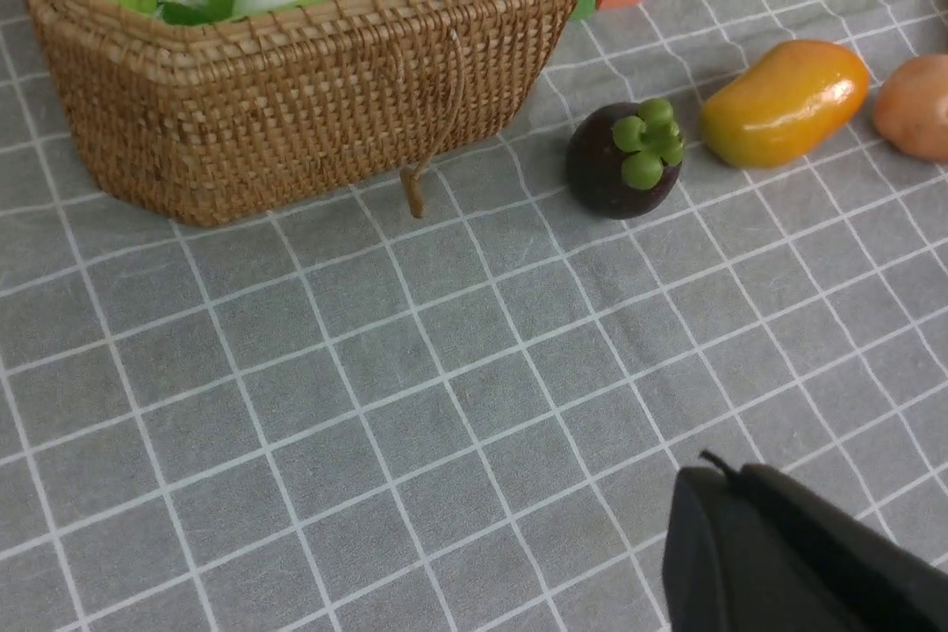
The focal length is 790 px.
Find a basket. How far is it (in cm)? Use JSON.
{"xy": [241, 115], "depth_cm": 34.1}
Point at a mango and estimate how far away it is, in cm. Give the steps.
Pixel: (795, 97)
Edge pixels: (719, 157), (852, 51)
Apparent span = √((852 − 719)² + (157 − 51)²) = 170 px
Real span ≈ 10.5 cm
Depth = focal length × real span / apparent span = 790 × 10.5 / 170 = 48.8 cm
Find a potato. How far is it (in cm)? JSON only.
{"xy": [924, 102], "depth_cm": 49.0}
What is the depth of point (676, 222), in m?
0.485
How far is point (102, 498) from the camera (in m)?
0.355
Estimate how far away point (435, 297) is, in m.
0.429
